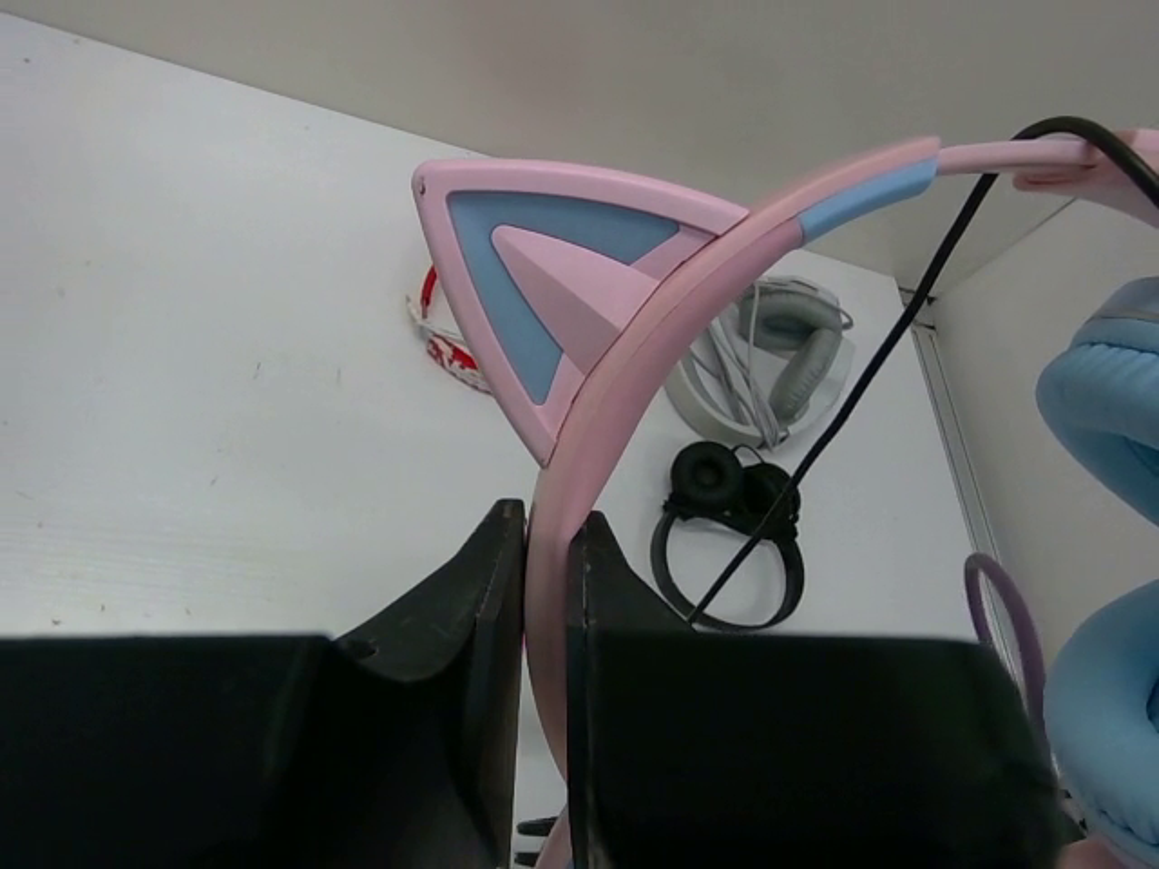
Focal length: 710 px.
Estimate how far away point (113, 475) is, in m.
0.51
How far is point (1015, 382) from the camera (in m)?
0.92
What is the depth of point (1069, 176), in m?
0.12
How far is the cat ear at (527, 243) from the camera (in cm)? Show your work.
Physical size ≈ 3.9 cm
Opposite edges: (427, 163), (626, 323)
Size in pixels = √((626 − 427)² + (323 − 163)²) = 255 px
Distance from the camera = focal length × physical size ÷ size in pixels = 710 × 3.9 ÷ 255 = 10.9 cm
